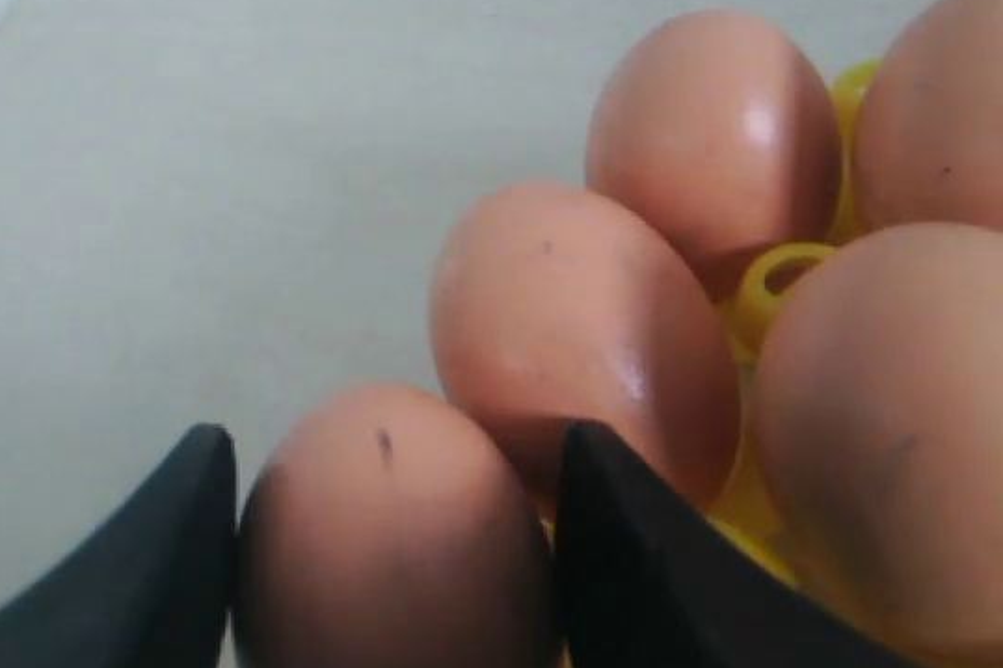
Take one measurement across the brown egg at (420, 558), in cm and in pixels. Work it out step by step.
Real size ≈ 3.6 cm
Edge pixels: (240, 558), (548, 558)
Apparent size = 548 - 240 = 308 px
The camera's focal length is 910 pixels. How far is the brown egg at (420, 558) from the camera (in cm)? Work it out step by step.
Depth = focal length · real size / apparent size = 910 · 3.6 / 308 = 10.6 cm
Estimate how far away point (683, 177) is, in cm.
14.6
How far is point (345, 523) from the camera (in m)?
0.102
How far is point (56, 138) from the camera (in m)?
0.443
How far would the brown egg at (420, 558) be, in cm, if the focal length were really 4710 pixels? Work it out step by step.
Depth = focal length · real size / apparent size = 4710 · 3.6 / 308 = 55.1 cm
